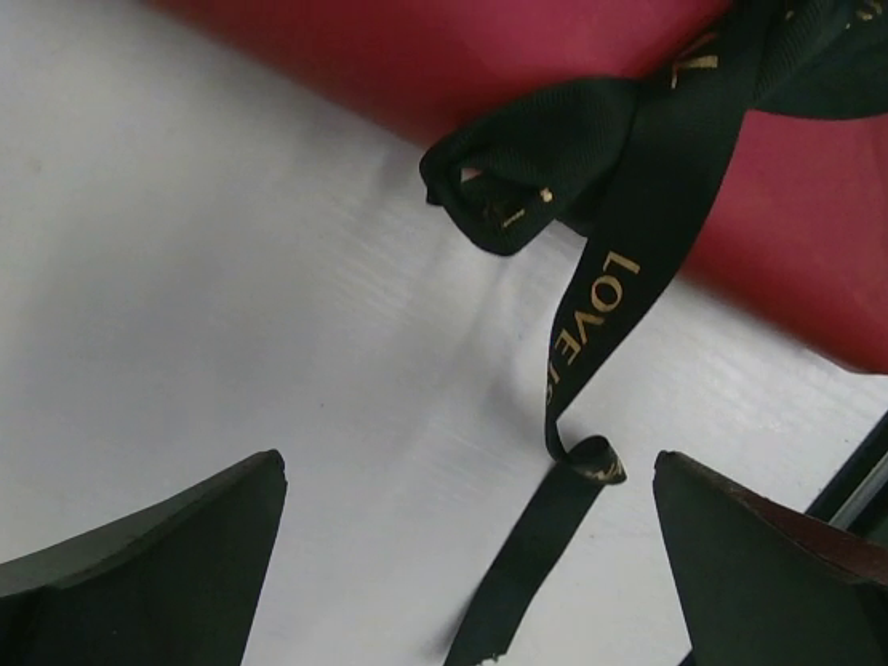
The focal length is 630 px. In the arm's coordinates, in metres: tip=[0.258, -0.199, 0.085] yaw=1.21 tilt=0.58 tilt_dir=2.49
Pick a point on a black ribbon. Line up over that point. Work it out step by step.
Black ribbon: at (621, 159)
Going straight down, the gripper lands at: (431, 379)
Error right in the image ~ 0.036 m
Error up in the image ~ 0.068 m
Image right, in the arm's axes = (cos(yaw), sin(yaw)) = (cos(1.21), sin(1.21)) = (0.353, 0.936)
Image up, in the arm's axes = (-sin(yaw), cos(yaw)) = (-0.936, 0.353)
Move = error right * image right + error up * image up = 0.036 * (0.353, 0.936) + 0.068 * (-0.936, 0.353) = (-0.051, 0.058) m
Goal = tip + move = (0.258, -0.199) + (-0.051, 0.058) = (0.207, -0.141) m
Length of the move = sqrt((-0.051)**2 + 0.058**2) = 0.077 m
Already lined up (within 0.02 m)? 0.077 >= 0.02, so no
